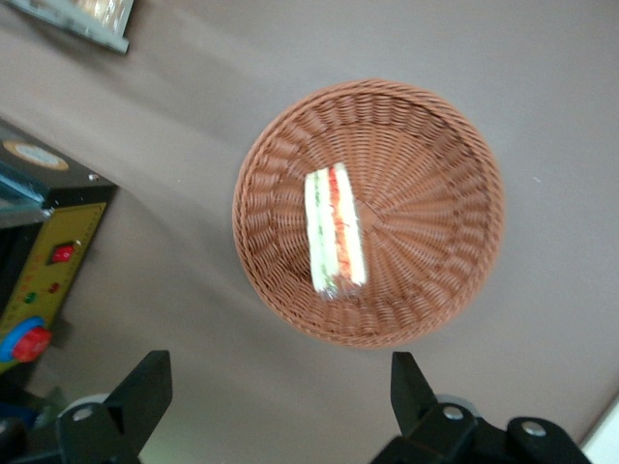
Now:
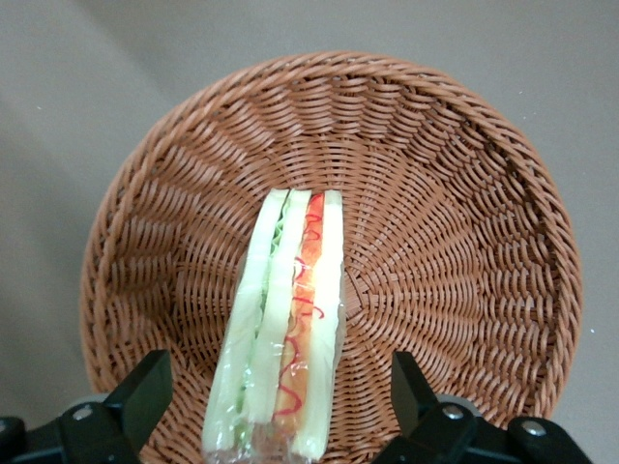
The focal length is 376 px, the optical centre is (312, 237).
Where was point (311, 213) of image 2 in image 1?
[331, 179]
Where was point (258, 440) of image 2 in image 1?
[335, 281]
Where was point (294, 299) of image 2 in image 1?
[334, 224]
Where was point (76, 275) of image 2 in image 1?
[230, 255]
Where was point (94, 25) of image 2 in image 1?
[186, 127]
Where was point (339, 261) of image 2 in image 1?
[352, 199]
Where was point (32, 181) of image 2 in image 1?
[191, 217]
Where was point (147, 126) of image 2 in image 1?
[231, 166]
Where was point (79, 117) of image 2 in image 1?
[198, 176]
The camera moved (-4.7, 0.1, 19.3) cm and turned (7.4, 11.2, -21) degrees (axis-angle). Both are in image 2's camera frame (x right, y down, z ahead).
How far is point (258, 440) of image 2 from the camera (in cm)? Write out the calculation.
Match in image 1: (335, 281)
Lens distortion: small
Without the rotation = (335, 281) rotated by (-7.4, -11.2, 21) degrees = (235, 323)
Parallax in y = 323 - 440 = -117 px
Pixels from centre = 323 - 237 = 86 px
Depth = (focal length * move down - pixels from centre * move ahead) / parallax = (376 * 0.1 - 86 * 19.3) / (-117) = (37.6 - 1659.8) / (-117) = -1622.2 / (-117) = 13.9 cm
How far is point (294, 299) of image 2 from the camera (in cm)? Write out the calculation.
Match in image 1: (334, 224)
Lens distortion: small
Without the rotation = (334, 224) rotated by (-7.4, -11.2, 21) degrees = (256, 267)
Parallax in x = 256 - 294 = -38 px
Pixels from centre = 256 - 312 = -56 px
Depth = (focal length * move right - pixels from centre * move ahead) / parallax = (376 * (-4.7) - (-56) * 19.3) / (-38) = (-1767.2 - (-1080.8)) / (-38) = -686.4 / (-38) = 18.1 cm
